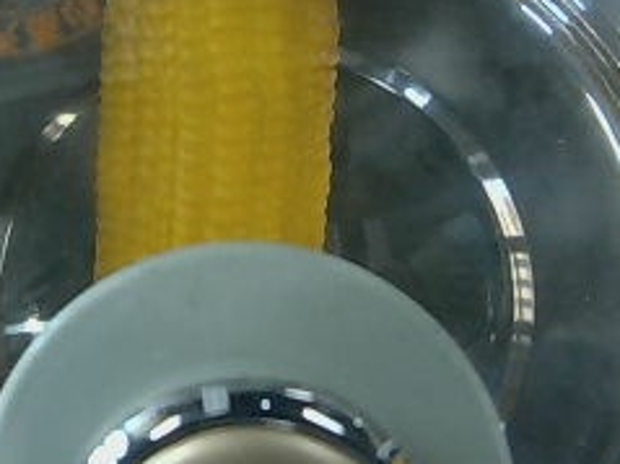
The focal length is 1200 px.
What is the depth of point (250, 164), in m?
0.237
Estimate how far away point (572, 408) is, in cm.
26.9
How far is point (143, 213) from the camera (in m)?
0.242
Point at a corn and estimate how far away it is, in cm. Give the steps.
Location: (221, 29)
Opposite edges: (103, 94), (333, 104)
Span in pixels = √((333 - 103)² + (104 - 94)²) = 230 px
Physical span ≈ 4.7 cm
Distance = focal length · physical span / span in pixels = 1200 · 4.7 / 230 = 24.5 cm
